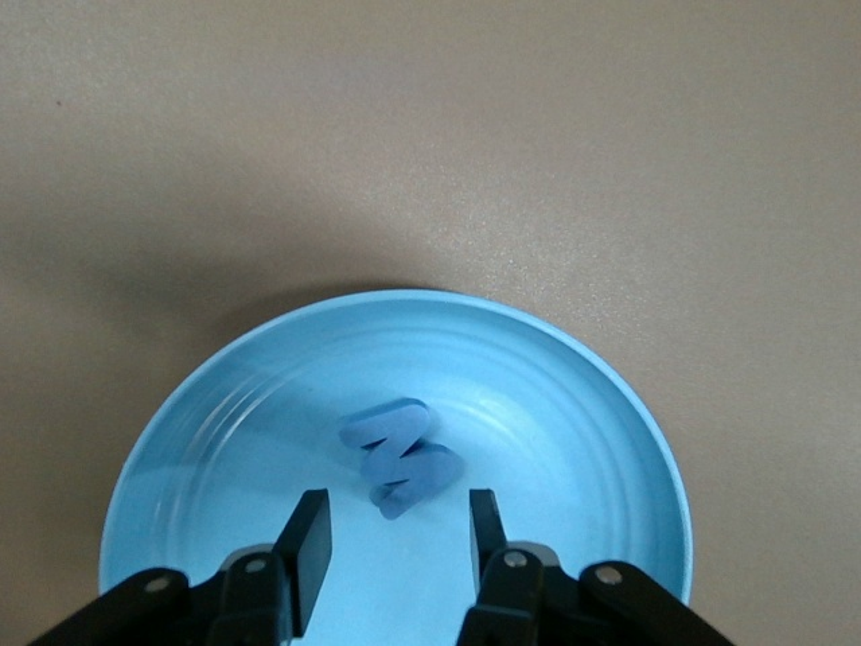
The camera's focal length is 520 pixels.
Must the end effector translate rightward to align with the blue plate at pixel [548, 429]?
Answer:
yes
